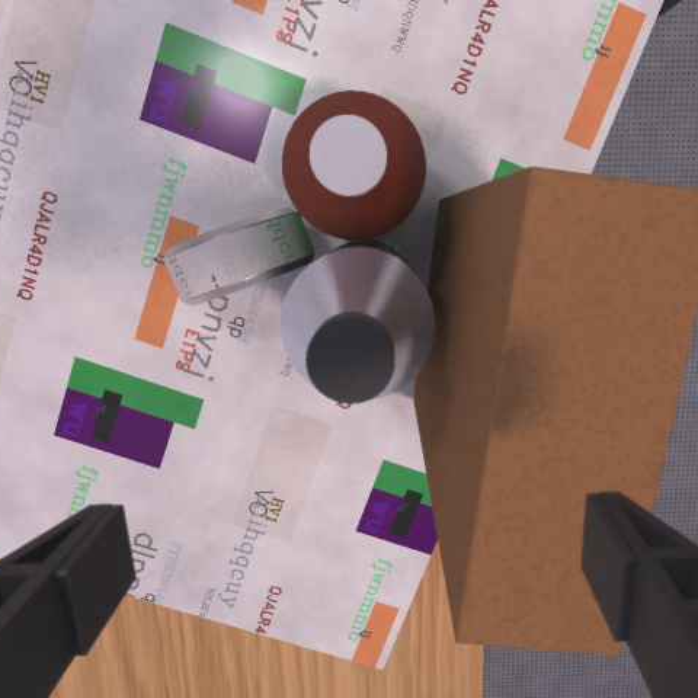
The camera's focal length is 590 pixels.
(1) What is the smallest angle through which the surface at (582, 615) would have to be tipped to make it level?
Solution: 0 deg.
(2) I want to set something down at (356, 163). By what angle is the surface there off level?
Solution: 0 deg.
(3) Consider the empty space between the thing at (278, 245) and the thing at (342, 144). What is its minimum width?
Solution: 0.8 cm.
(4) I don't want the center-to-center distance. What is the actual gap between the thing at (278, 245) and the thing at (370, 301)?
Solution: 0.4 cm.
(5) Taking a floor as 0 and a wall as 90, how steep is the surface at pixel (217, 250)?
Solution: 1 deg.
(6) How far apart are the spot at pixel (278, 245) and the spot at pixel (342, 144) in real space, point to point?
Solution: 11.5 cm.
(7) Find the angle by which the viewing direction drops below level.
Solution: 77 deg.
